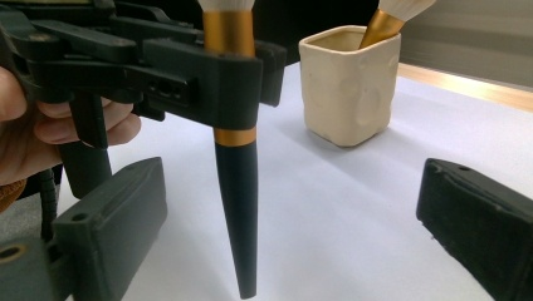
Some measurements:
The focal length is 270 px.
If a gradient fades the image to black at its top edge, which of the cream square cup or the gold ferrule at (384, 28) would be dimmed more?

The gold ferrule

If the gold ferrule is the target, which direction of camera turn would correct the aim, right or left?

Right

